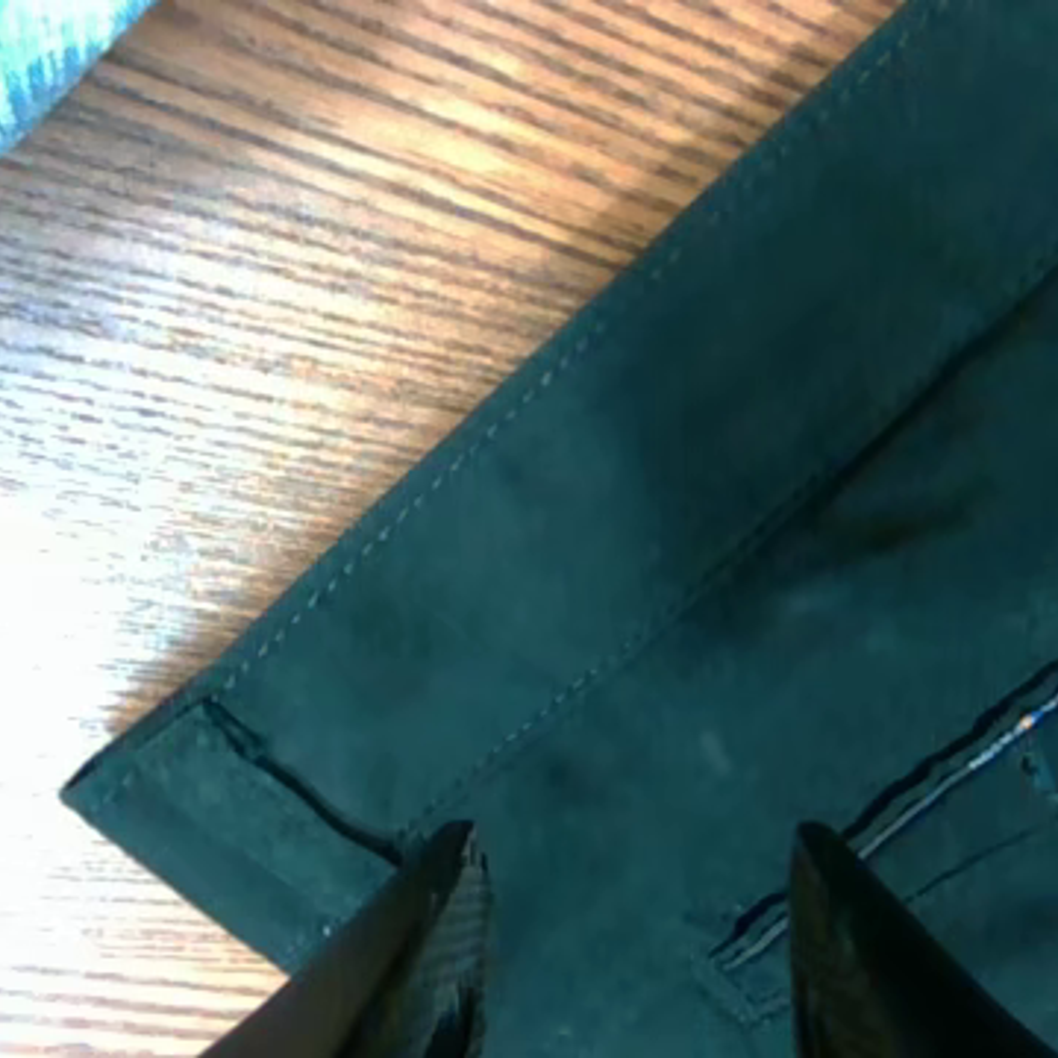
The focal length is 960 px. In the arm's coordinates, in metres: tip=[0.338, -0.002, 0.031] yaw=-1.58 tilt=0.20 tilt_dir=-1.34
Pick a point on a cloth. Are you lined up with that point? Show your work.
Cloth: pixel (1000, 530)
Where the gripper would land: (578, 649)
Offset right in the image ≈ 0.064 m
Offset up in the image ≈ 0.013 m
Image right, in the arm's axes = (cos(yaw), sin(yaw)) = (cos(-1.58), sin(-1.58)) = (-0.009, -1.000)
Image up, in the arm's axes = (-sin(yaw), cos(yaw)) = (1.000, -0.009)
Move = offset right · image right + offset up · image up = 0.064 · (-0.009, -1.000) + 0.013 · (1.000, -0.009) = (0.012, -0.064) m
New position = tip + move = (0.338, -0.002) + (0.012, -0.064) = (0.350, -0.066) m
Length of the move = √(0.012² + (-0.064)²) = 0.065 m
Lined up (within 0.02 m)? 0.065 ≥ 0.02, so no
